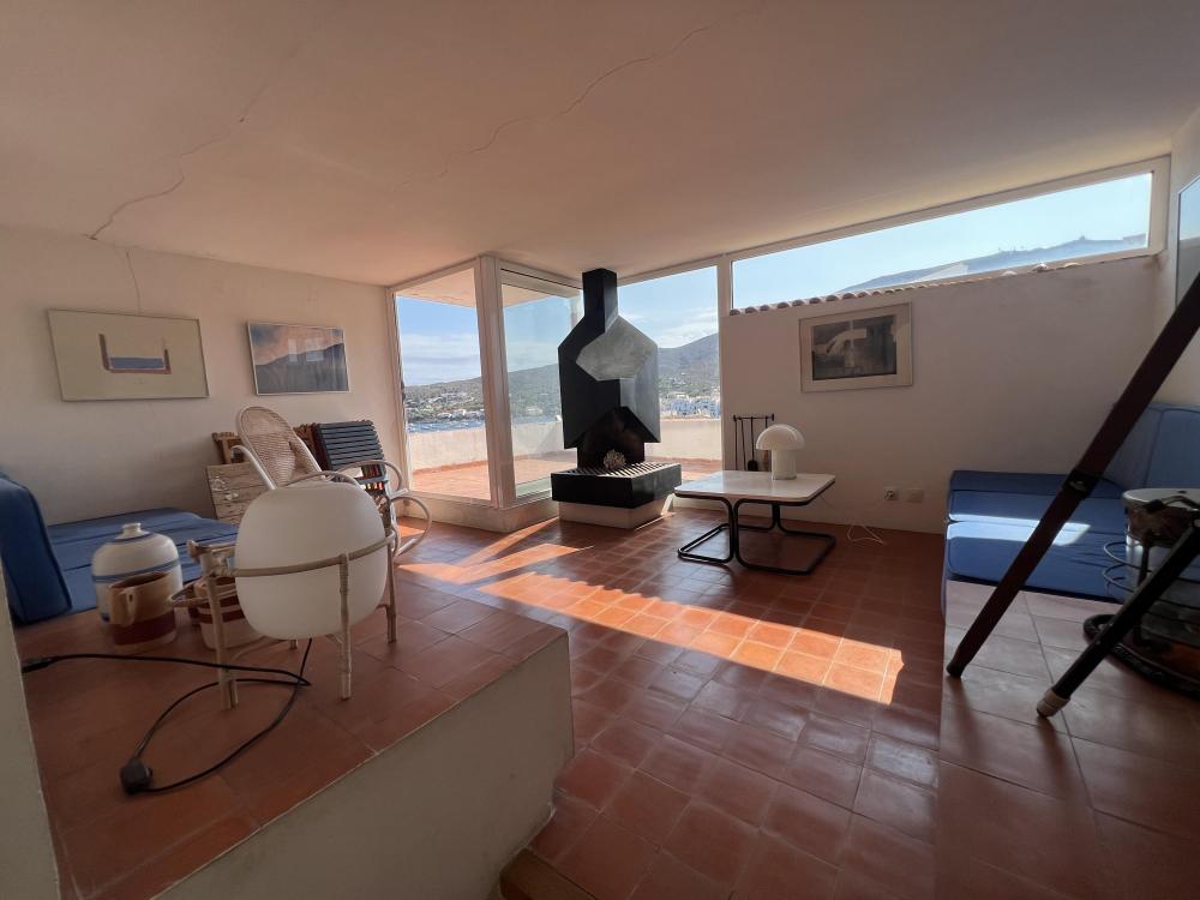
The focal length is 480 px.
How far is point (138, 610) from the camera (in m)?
1.076
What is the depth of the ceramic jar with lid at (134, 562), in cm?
110.4
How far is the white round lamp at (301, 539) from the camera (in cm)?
76.4
